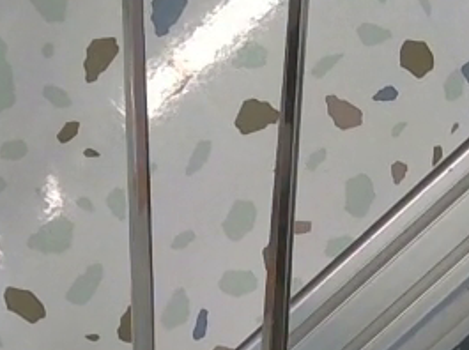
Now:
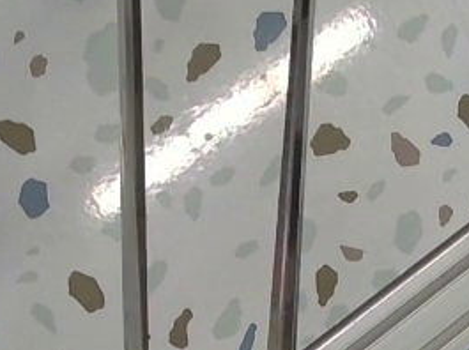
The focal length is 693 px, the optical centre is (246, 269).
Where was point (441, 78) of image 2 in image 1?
[376, 28]
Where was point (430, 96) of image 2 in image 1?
[366, 49]
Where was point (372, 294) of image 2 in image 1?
[328, 262]
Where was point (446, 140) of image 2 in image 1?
[391, 93]
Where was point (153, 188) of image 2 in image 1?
[72, 196]
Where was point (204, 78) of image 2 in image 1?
[105, 76]
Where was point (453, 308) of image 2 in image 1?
[419, 264]
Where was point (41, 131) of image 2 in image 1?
out of view
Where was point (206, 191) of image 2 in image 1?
[129, 190]
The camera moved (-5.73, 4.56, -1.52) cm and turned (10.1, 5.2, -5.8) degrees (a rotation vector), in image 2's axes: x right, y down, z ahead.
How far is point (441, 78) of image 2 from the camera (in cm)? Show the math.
Match in image 1: (376, 28)
Lens distortion: small
Corrected for the turn = (376, 28) rotated by (-10.1, -5.2, 5.8) degrees = (324, 171)
Parallax in x = 324 - 441 = -117 px
Pixels from centre = 324 - 246 = 78 px
Depth = (focal length * move right - pixels from centre * move ahead) / parallax = (693 * (-5.73) - 78 * (-1.52)) / (-117) = (-3970.89 - (-118.56)) / (-117) = -3852.33 / (-117) = 32.9 cm
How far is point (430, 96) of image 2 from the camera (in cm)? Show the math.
Match in image 1: (366, 49)
Lens distortion: small
Corrected for the turn = (366, 49) rotated by (-10.1, -5.2, 5.8) degrees = (313, 189)
Parallax in x = 313 - 430 = -117 px
Pixels from centre = 313 - 246 = 67 px
Depth = (focal length * move right - pixels from centre * move ahead) / parallax = (693 * (-5.73) - 67 * (-1.52)) / (-117) = (-3970.89 - (-101.84)) / (-117) = -3869.05 / (-117) = 33.1 cm
